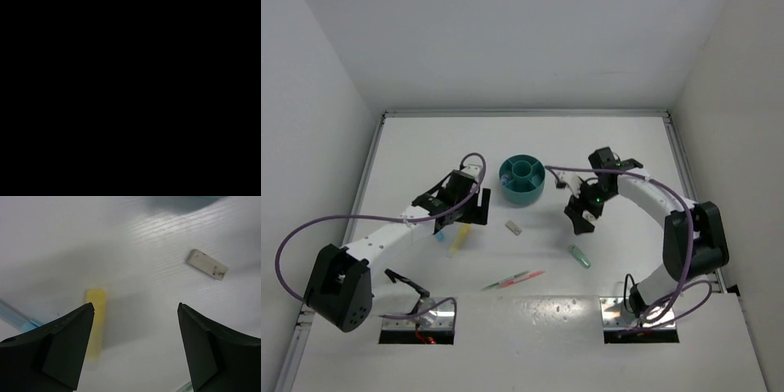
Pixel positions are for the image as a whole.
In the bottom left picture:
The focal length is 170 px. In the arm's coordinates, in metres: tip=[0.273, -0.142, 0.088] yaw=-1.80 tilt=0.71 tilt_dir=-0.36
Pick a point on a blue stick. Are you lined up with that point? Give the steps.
Blue stick: pixel (15, 314)
Going straight down, the gripper lands at: (130, 289)
Error right in the picture ≈ -0.147 m
Error up in the picture ≈ -0.027 m
Picture right, in the arm's axes = (cos(yaw), sin(yaw)) = (cos(-1.80), sin(-1.80)) = (-0.227, -0.974)
Picture up, in the arm's axes = (-sin(yaw), cos(yaw)) = (0.974, -0.227)
Move = error right × picture right + error up × picture up = -0.147 × (-0.227, -0.974) + (-0.027) × (0.974, -0.227) = (0.007, 0.149) m
New position = tip + move = (0.273, -0.142) + (0.007, 0.149) = (0.280, 0.007) m
Distance to move = √(0.007² + 0.149²) = 0.149 m
Lined up (within 0.02 m)? 0.149 ≥ 0.02, so no
